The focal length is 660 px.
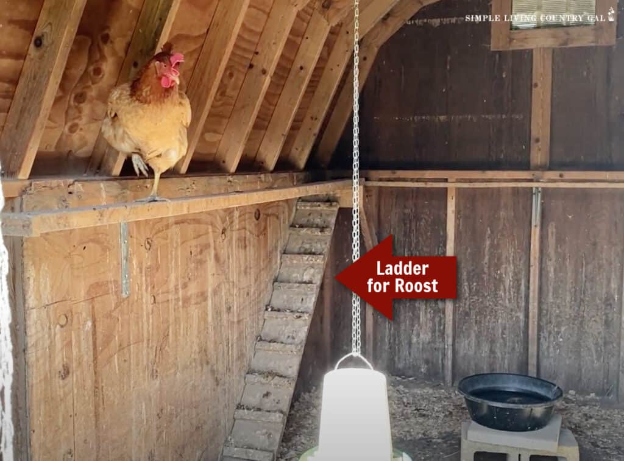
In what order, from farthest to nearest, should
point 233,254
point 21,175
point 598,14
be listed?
1. point 598,14
2. point 233,254
3. point 21,175

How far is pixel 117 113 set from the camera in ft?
6.35

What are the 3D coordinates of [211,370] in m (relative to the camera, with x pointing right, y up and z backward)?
(-0.47, -0.66, -3.12)

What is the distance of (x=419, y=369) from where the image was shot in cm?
450

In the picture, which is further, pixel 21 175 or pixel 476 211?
pixel 476 211

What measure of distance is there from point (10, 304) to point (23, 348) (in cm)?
13

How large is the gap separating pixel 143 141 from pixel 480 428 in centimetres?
215

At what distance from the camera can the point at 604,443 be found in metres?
3.64

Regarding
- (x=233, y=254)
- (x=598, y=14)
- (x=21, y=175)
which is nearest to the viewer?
(x=21, y=175)

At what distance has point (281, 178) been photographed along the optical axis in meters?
3.51

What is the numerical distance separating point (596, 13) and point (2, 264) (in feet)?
11.5

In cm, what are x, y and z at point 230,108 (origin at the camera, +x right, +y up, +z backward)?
(-35, 51, -280)

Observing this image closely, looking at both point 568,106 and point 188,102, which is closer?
point 188,102

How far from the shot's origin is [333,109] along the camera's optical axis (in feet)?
13.6

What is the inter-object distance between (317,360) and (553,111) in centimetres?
220

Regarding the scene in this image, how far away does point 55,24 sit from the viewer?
67.0 inches

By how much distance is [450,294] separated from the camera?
14.4 feet

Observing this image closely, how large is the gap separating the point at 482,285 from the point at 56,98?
3121 millimetres

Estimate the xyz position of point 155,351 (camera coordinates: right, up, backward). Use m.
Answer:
(-0.63, -0.49, -2.66)

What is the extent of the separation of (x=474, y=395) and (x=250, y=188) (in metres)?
1.61

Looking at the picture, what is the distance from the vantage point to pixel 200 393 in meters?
3.02

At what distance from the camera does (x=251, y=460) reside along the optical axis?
126 inches

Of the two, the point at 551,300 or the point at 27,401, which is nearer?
the point at 27,401
